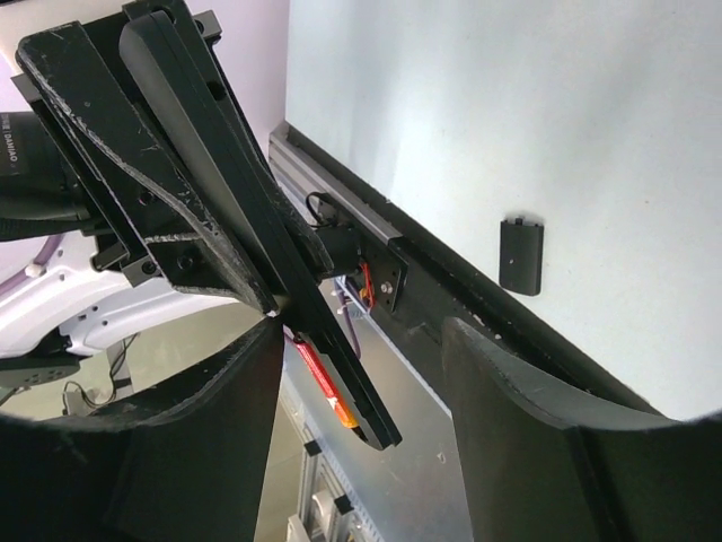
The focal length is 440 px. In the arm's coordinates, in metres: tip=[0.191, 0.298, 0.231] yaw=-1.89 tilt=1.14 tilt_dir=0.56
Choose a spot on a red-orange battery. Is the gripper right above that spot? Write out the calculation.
Red-orange battery: at (324, 385)
Where the gripper would land: (362, 323)
Offset right in the image ~ -0.008 m
Offset up in the image ~ -0.024 m
Image right, in the arm's axes = (cos(yaw), sin(yaw)) = (cos(-1.89), sin(-1.89)) = (-0.314, -0.949)
Image up, in the arm's axes = (-sin(yaw), cos(yaw)) = (0.949, -0.314)
Move = offset right * image right + offset up * image up = -0.008 * (-0.314, -0.949) + (-0.024) * (0.949, -0.314) = (-0.020, 0.015) m
New position = tip + move = (0.191, 0.298) + (-0.020, 0.015) = (0.171, 0.313) m
Length of the move = sqrt((-0.020)**2 + 0.015**2) = 0.025 m
Lined up (within 0.02 m)? 0.025 >= 0.02, so no
